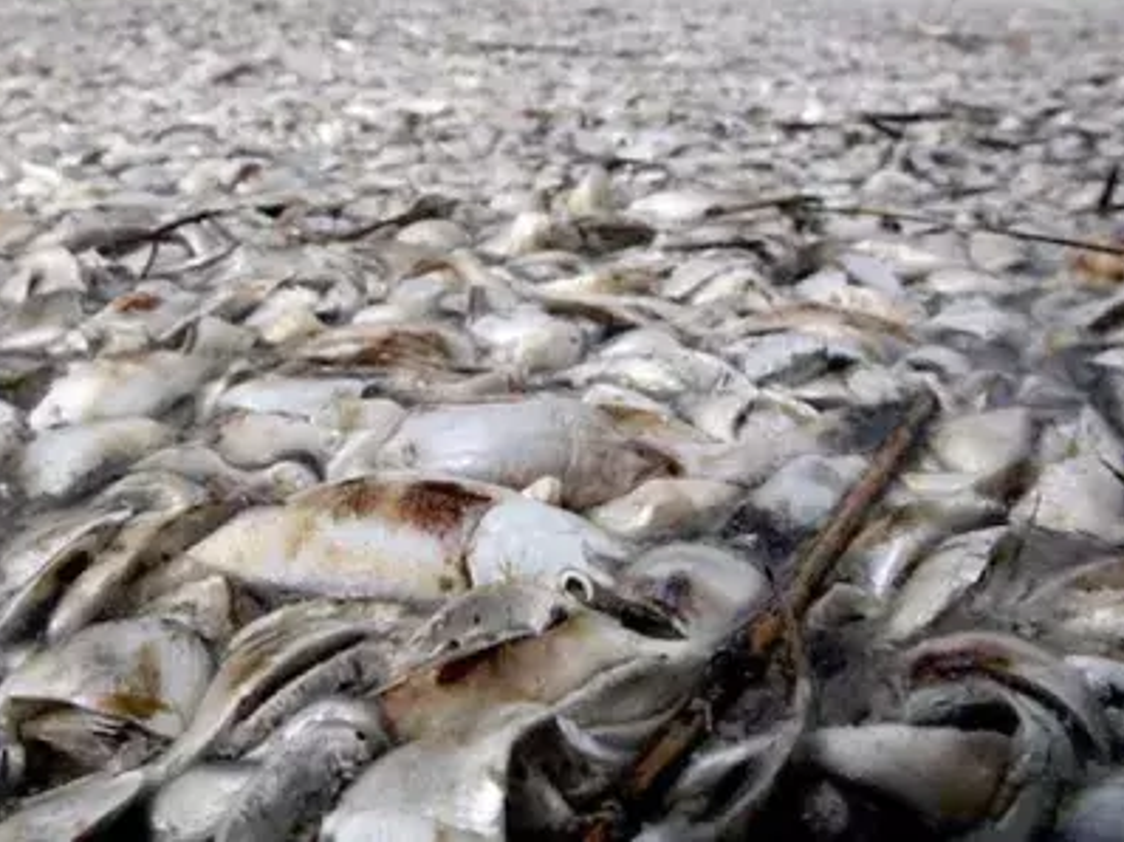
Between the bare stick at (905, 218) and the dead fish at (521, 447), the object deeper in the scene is the bare stick.
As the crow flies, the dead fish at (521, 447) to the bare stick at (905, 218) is 77 centimetres.
